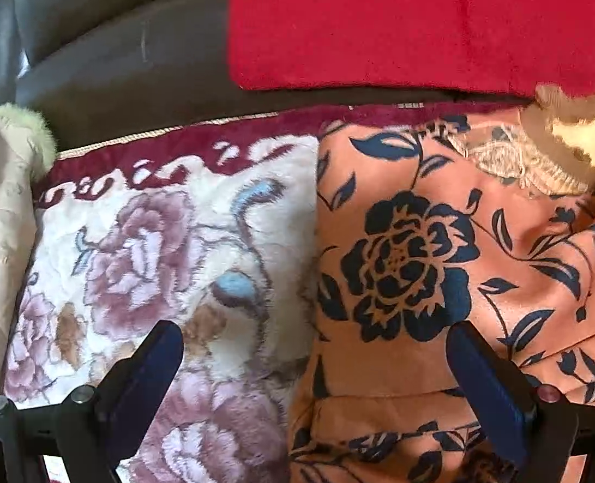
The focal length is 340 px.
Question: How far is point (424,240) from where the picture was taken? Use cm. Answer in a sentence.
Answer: The z-distance from the camera to point (424,240) is 15.2 cm.

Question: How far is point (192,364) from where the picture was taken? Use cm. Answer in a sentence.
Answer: The z-distance from the camera to point (192,364) is 18.9 cm.

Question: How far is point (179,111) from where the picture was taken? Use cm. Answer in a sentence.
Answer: The z-distance from the camera to point (179,111) is 33.1 cm.

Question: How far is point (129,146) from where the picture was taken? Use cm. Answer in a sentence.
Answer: The z-distance from the camera to point (129,146) is 34.4 cm.

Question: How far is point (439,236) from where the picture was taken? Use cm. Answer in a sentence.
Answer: The z-distance from the camera to point (439,236) is 15.1 cm.

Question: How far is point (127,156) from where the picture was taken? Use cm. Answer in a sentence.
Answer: The z-distance from the camera to point (127,156) is 33.1 cm.

